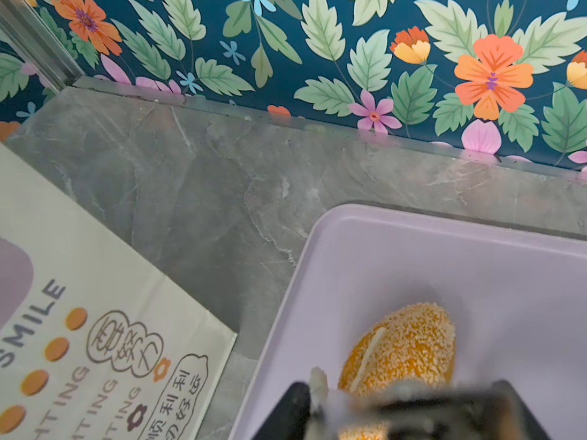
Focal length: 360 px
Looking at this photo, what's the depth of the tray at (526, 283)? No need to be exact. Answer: About 25 cm.
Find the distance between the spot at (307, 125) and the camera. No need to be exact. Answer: I'd estimate 43 cm.
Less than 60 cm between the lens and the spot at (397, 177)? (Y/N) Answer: Y
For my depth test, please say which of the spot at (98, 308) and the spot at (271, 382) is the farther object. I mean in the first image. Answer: The spot at (271, 382) is more distant.
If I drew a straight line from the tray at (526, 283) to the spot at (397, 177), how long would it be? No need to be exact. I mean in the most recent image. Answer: approx 15 cm
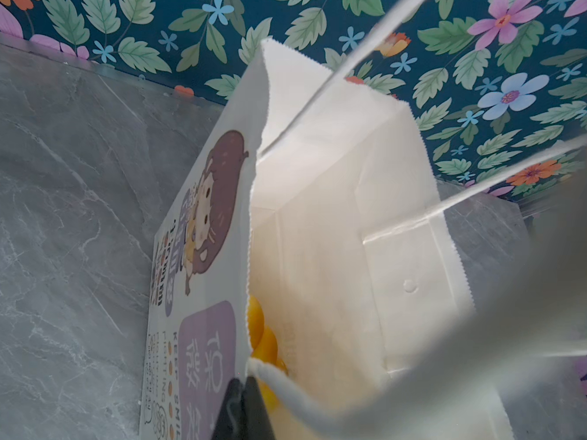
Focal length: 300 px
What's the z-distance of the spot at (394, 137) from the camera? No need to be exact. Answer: Maybe 20 cm.
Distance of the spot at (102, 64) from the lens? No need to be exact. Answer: I'd say 42 cm.
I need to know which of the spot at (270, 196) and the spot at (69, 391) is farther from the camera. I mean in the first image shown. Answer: The spot at (270, 196) is further away.
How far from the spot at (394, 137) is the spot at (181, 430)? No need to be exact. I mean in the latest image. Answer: Around 19 cm, point to point.
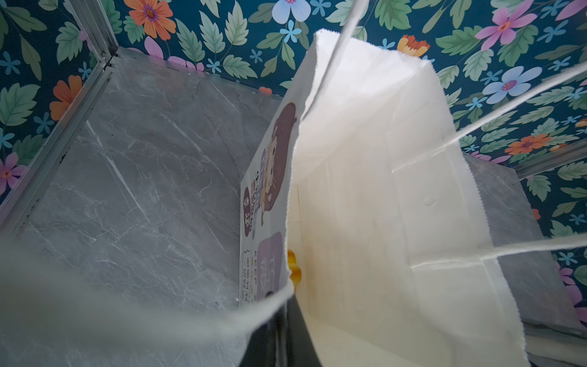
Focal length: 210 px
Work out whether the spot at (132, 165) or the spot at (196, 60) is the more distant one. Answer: The spot at (196, 60) sits farther back.
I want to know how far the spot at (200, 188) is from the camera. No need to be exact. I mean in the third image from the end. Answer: 41 cm or so.
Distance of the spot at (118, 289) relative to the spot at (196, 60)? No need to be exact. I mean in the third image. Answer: Just about 43 cm.
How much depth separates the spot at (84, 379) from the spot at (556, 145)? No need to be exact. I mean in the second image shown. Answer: Around 37 cm deeper.
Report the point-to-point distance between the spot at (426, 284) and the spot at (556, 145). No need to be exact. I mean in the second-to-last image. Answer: About 64 cm, straight-line.
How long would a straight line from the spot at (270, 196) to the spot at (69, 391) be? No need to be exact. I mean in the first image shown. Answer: Looks like 22 cm.
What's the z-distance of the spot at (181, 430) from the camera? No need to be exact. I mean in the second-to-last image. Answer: It's about 13 cm away.
